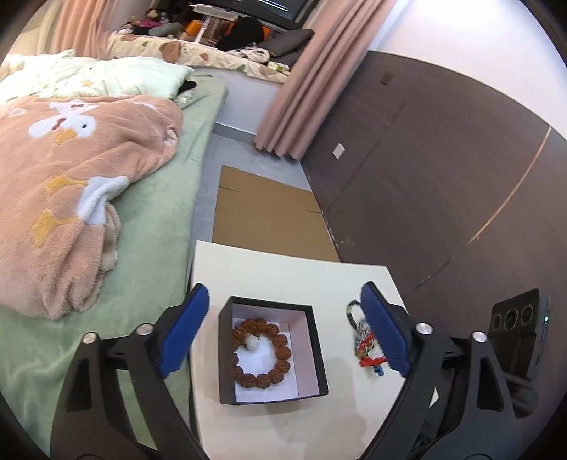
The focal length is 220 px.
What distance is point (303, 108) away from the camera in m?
1.416

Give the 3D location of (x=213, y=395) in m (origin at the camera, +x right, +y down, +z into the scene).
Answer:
(-0.076, 0.185, 0.177)

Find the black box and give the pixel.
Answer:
(319,354)

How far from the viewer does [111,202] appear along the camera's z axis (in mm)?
275

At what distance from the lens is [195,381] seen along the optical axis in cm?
18.0

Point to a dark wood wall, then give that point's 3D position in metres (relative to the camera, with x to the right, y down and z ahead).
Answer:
[443,170], at (0.661, -0.234, 0.699)

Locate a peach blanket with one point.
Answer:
(63, 184)

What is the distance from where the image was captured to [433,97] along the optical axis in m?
0.739

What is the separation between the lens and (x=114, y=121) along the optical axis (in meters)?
0.285

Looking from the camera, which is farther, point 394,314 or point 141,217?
point 141,217

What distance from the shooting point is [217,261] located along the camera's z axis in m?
0.309

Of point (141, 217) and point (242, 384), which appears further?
point (141, 217)

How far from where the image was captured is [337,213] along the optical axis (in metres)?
1.300

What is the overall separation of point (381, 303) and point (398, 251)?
891 millimetres

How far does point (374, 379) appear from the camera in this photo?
270 millimetres

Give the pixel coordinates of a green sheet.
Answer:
(152,219)

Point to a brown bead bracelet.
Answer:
(262, 354)

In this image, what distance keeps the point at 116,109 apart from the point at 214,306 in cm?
43.1

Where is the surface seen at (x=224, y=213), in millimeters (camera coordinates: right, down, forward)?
(-290, -68, 1046)

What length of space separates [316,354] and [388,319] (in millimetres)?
173

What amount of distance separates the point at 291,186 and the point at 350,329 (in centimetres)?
129.1

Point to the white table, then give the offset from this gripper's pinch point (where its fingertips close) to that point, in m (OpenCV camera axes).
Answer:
[284,272], offset (0.001, 0.042, 0.225)

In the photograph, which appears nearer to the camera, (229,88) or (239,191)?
(239,191)
